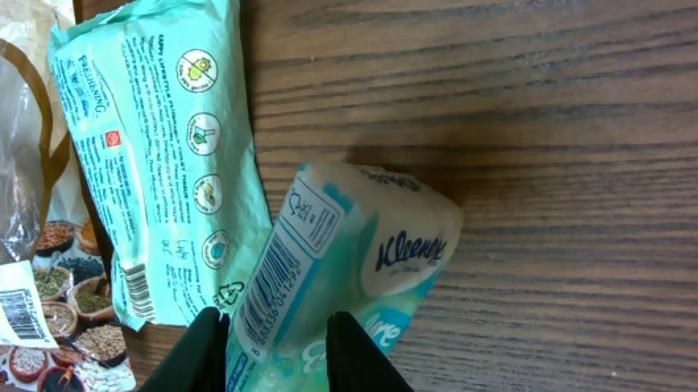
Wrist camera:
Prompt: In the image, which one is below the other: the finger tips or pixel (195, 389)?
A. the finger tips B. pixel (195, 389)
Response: B

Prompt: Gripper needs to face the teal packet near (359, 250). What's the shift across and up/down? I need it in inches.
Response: 0.6 in to the right and 0.7 in up

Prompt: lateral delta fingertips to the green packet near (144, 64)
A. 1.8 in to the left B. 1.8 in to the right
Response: A

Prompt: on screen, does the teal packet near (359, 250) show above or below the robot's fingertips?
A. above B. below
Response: A

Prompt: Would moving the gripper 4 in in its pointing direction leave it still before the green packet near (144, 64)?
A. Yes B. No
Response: B

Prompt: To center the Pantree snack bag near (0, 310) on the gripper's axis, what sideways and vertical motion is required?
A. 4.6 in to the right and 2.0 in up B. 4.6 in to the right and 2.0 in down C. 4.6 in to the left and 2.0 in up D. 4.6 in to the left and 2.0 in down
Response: D

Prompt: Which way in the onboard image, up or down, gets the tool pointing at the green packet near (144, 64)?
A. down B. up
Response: B

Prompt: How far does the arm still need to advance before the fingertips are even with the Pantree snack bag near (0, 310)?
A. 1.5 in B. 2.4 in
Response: B

